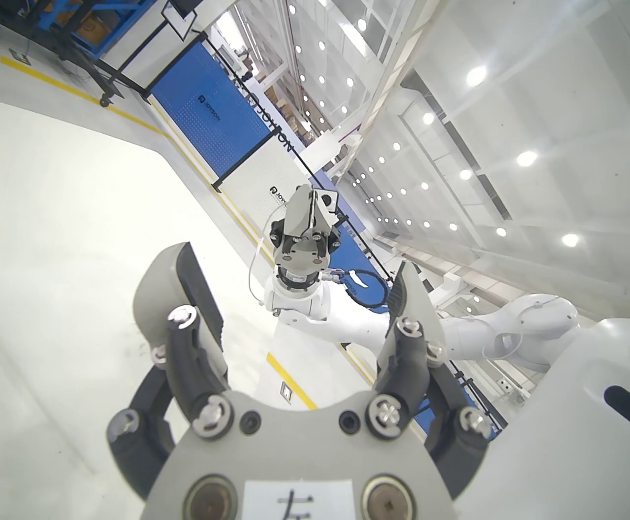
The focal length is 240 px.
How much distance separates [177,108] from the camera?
2.941 m

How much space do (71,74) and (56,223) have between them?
265.4cm

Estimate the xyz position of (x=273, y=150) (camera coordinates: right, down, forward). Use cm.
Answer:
(-42.2, -142.9, 304.7)

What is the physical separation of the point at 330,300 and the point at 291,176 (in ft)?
9.719

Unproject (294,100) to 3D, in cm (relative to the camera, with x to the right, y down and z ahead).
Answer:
(-30.4, -432.5, 622.6)

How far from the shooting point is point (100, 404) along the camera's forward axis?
0.686ft

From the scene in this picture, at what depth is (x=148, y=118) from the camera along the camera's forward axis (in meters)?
2.657

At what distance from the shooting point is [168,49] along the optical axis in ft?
8.651

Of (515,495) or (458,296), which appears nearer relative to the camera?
(515,495)

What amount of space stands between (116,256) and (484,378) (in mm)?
6135

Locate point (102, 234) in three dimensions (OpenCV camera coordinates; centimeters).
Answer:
(-29.2, -3.7, 32.4)

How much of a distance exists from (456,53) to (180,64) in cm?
373.6

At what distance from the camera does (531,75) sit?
95.40 inches

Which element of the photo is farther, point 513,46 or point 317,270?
point 513,46

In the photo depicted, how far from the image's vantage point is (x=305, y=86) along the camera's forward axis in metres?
6.121

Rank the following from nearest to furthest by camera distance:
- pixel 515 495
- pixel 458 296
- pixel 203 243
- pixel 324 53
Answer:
pixel 515 495 < pixel 203 243 < pixel 324 53 < pixel 458 296

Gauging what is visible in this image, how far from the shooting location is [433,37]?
10.348ft

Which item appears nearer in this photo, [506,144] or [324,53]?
[506,144]

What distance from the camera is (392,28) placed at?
11.446 feet

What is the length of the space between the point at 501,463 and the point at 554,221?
4.798 meters

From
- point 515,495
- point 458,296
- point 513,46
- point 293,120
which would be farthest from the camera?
point 293,120

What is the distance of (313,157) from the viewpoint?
5625 mm

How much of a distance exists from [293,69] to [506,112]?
16.833 ft
